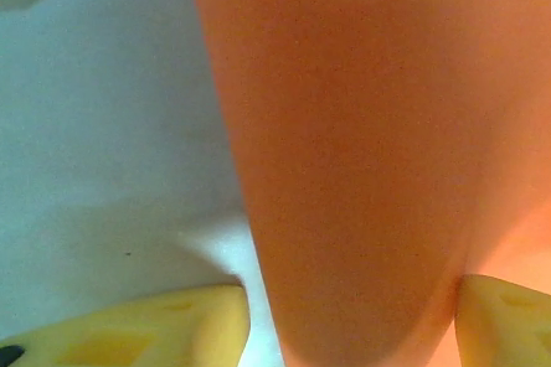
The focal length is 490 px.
<question>So how far away from us is the paper at [449, 66] in this picture? In inches, please.</question>
<answer>3.1</answer>
<question>Move the jaws to point at the paper at [449, 66]: how far each way? In inches, please. Use signs: + is right and up.</question>
<answer>(0.7, 1.8)</answer>
